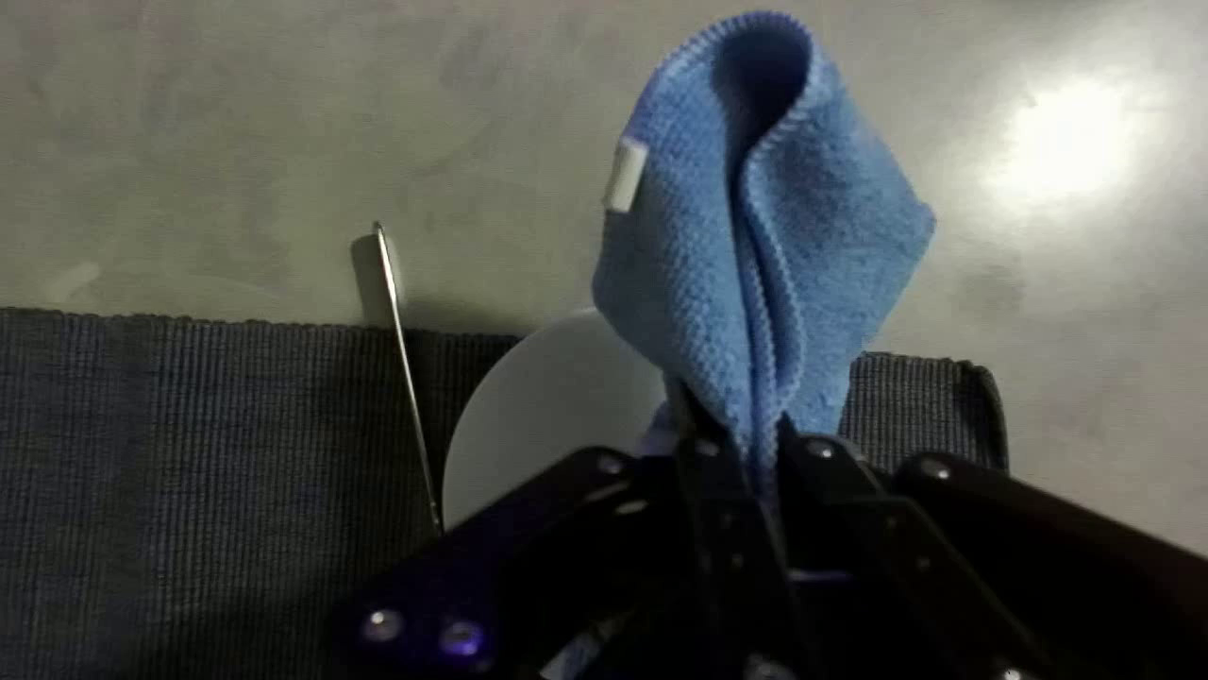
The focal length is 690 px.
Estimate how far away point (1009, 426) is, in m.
0.266
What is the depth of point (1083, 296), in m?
0.270
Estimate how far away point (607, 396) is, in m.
0.252
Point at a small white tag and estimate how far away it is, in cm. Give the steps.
Pixel: (625, 175)
Edges: (614, 213), (635, 140)
Size in the image = sqrt((635 - 614)^2 + (213 - 140)^2) = 76 px
Real size ≈ 1.5 cm
Distance from the camera = focal length * real size / size in the image = 690 * 1.5 / 76 = 13.6 cm
